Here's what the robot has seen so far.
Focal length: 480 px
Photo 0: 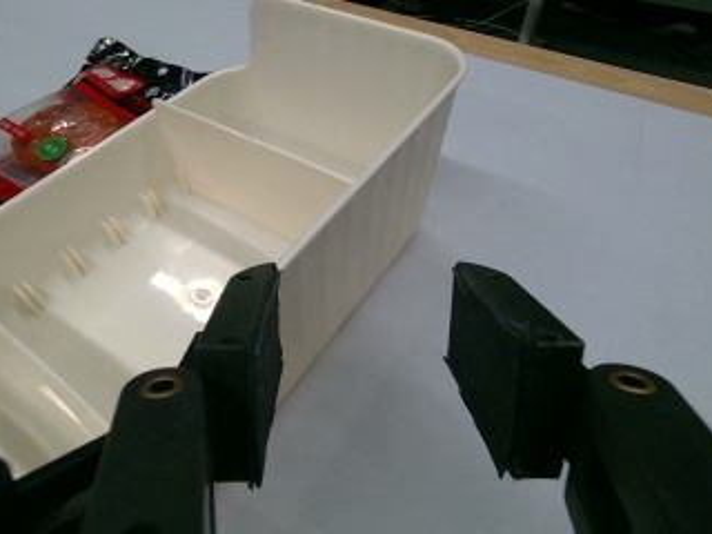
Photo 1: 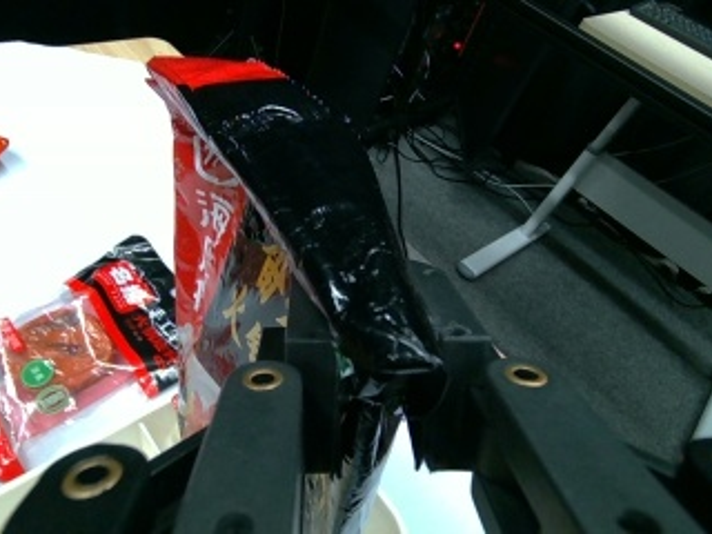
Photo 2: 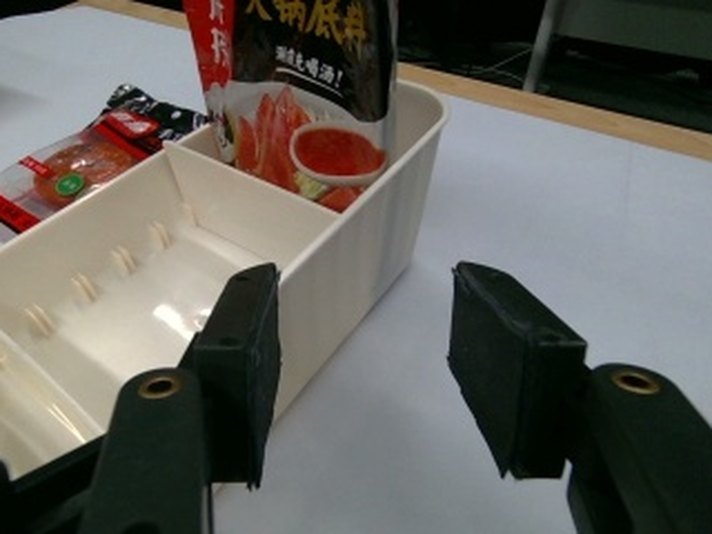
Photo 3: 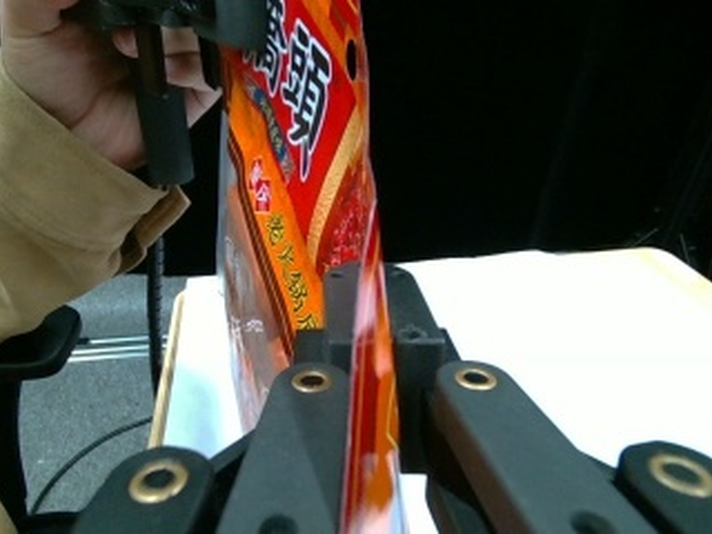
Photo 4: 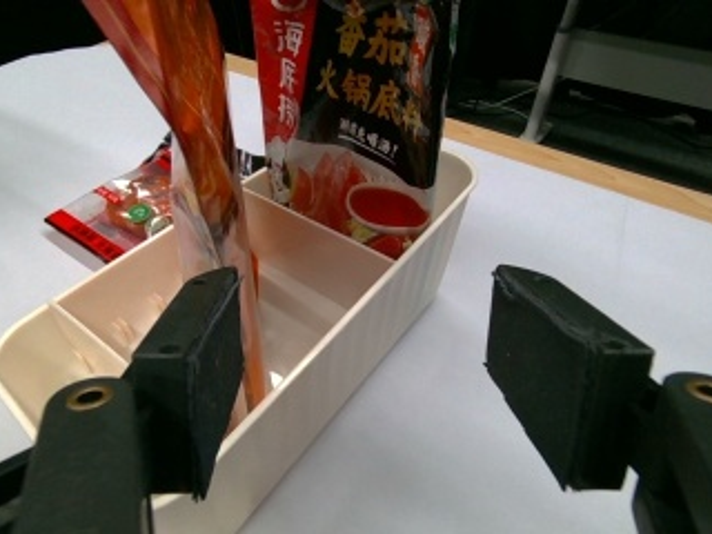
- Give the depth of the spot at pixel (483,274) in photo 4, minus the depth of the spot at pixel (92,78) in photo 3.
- 0.102m
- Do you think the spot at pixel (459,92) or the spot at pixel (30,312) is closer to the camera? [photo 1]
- the spot at pixel (30,312)
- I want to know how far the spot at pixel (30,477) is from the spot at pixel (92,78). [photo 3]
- about 1.103m
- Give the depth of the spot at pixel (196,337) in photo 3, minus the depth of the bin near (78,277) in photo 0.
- 0.200m
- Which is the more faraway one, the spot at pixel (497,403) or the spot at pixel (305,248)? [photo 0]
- the spot at pixel (305,248)
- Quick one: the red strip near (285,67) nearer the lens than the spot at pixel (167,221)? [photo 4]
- yes
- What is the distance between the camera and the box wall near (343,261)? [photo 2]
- about 0.179m
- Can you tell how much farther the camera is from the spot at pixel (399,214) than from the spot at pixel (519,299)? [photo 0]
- about 0.122m
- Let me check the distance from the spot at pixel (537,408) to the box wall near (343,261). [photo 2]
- about 0.111m
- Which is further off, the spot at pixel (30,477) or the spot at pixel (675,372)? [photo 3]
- the spot at pixel (30,477)
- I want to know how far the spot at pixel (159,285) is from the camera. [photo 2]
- about 0.255m
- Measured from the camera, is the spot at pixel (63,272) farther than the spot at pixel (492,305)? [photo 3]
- no
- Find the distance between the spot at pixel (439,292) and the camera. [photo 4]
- about 0.322m
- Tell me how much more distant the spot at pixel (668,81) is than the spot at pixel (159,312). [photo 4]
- about 1.215m
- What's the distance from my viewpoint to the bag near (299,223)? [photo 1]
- about 0.083m
